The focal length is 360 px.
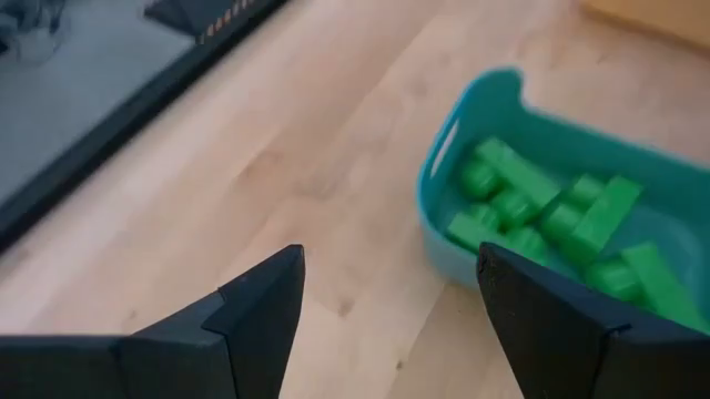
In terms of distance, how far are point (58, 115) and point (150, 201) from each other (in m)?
1.66

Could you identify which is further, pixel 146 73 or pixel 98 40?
pixel 98 40

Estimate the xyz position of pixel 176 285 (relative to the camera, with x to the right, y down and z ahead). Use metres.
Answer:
(-0.131, 0.059, 0.257)

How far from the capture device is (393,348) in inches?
9.11

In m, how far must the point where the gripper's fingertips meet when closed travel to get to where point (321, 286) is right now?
0.15

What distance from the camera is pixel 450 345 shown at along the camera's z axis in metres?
0.23

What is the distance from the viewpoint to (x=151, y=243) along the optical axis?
10.80 inches

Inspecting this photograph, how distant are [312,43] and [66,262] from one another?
29.6 centimetres

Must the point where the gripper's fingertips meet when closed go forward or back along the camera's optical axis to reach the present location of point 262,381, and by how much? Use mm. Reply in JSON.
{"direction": "back", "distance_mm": 34}

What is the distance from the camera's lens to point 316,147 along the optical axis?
0.31 m

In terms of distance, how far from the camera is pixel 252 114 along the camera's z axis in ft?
1.09

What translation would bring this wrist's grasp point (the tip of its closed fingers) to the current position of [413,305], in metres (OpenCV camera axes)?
(0.027, 0.050, 0.134)

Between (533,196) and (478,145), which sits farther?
(478,145)

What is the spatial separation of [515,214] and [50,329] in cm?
32.8

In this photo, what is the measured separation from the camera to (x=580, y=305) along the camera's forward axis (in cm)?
6.6

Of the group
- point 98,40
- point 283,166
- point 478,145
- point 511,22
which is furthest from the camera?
point 98,40

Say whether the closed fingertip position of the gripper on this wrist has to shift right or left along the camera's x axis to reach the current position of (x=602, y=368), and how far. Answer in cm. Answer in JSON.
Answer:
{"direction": "right", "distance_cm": 3.0}

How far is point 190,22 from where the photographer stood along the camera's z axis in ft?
5.74

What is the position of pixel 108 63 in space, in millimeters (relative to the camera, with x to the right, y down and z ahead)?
(-1148, -641, 1631)

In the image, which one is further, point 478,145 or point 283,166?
point 283,166

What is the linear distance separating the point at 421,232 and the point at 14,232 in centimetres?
31.3

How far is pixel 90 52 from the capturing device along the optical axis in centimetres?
167.3

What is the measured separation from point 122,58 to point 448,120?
1928 mm

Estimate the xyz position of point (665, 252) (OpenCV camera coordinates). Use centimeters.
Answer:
(21.5, 3.4, 24.9)

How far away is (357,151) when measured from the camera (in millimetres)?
309

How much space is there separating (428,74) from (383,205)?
0.500 feet

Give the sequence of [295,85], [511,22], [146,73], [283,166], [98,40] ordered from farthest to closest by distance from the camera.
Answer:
1. [98,40]
2. [146,73]
3. [511,22]
4. [295,85]
5. [283,166]
